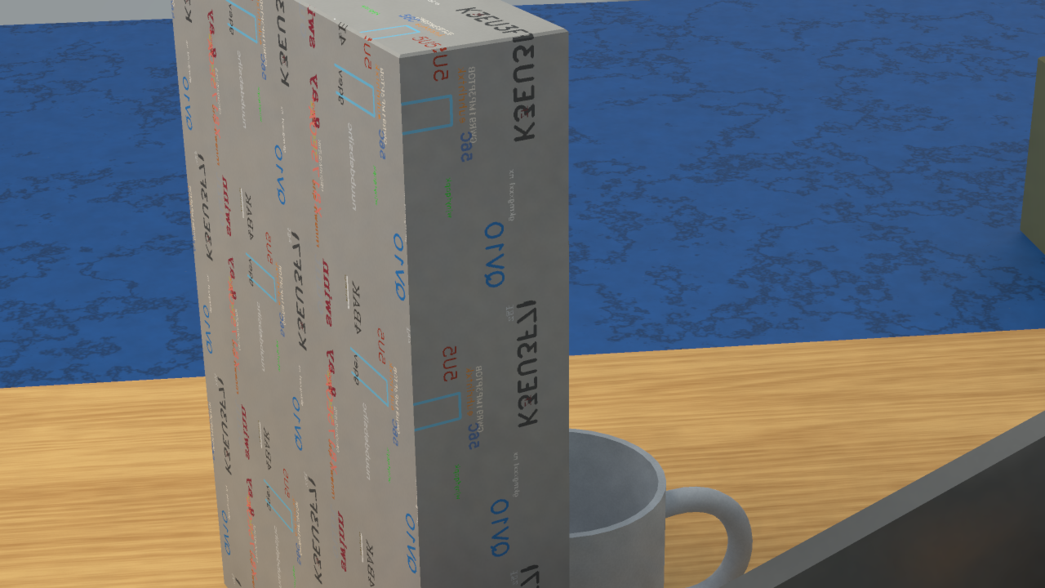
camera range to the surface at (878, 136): 381.6 cm
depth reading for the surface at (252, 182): 62.6 cm
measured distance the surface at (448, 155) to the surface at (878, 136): 340.9 cm
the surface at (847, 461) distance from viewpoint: 86.2 cm
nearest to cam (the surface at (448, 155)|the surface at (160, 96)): the surface at (448, 155)
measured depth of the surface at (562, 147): 53.0 cm
